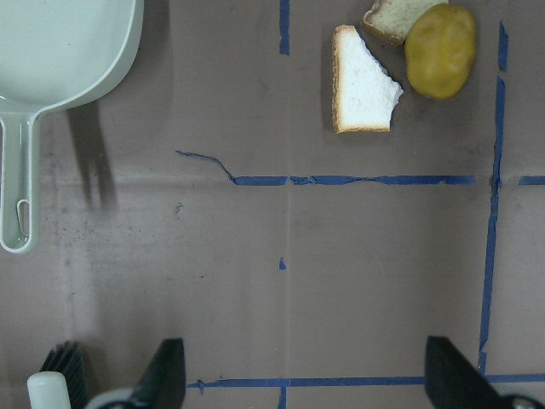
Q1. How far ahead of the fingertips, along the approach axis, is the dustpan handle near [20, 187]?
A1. Estimated 20.4 centimetres.

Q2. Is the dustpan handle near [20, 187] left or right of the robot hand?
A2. Left for the dustpan handle near [20, 187].

